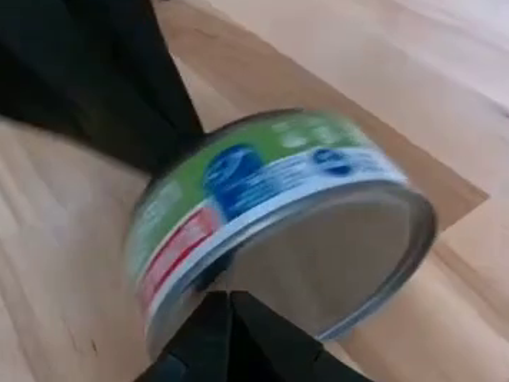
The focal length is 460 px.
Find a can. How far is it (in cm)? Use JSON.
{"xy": [286, 216], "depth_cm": 9.5}
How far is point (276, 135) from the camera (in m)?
0.11
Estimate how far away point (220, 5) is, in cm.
29.1
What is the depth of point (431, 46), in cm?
23.5
